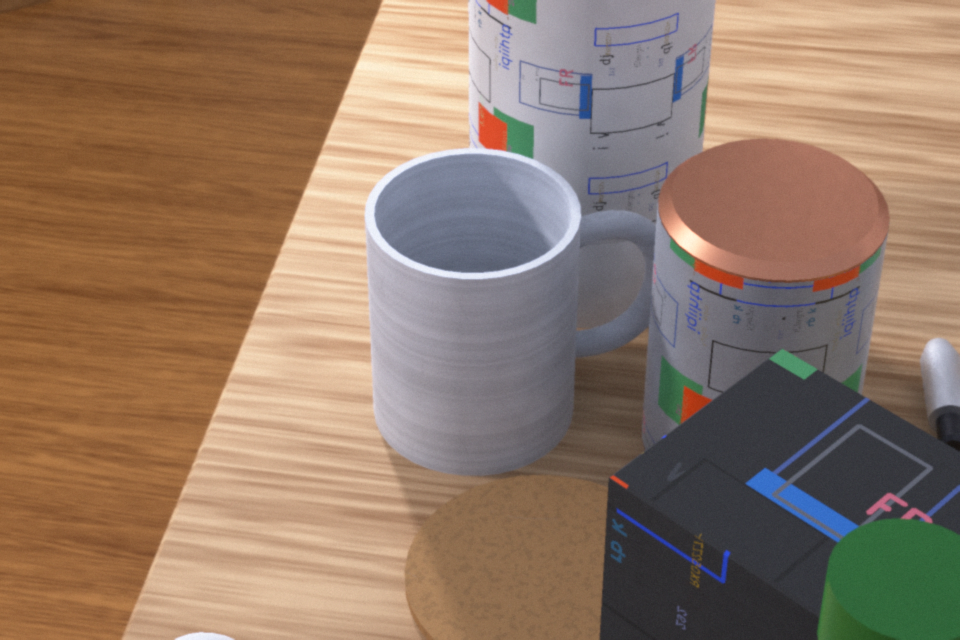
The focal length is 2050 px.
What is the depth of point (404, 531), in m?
0.696
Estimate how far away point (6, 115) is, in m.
1.996
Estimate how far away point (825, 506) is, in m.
0.472
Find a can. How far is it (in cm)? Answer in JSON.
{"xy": [759, 272], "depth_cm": 63.2}
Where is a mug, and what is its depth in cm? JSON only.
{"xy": [488, 333], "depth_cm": 67.5}
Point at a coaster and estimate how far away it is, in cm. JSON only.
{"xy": [511, 562], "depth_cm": 67.9}
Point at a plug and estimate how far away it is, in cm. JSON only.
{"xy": [942, 390], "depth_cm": 73.0}
